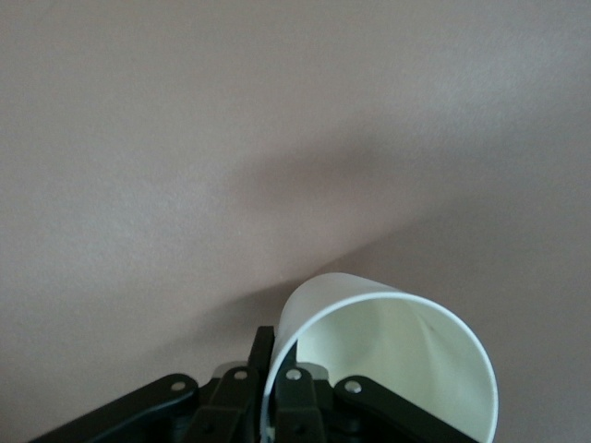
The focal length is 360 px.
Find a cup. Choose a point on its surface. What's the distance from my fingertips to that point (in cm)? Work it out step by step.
Where the fingertips would meet: at (275, 360), depth ≈ 16.4 cm
Cup: at (354, 325), depth ≈ 20.4 cm
Forward = object depth − fingertip depth = 20.4 − 16.4 = 4.0 cm
Right of the fingertips ≈ 4.2 cm
Down from the fingertips ≈ -0.5 cm
Total distance = √(forward² + right² + down²) = √(4.0² + 4.2² + (-0.5)²) = 5.8 cm
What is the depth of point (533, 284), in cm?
22.1
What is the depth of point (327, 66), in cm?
20.3
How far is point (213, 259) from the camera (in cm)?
20.9
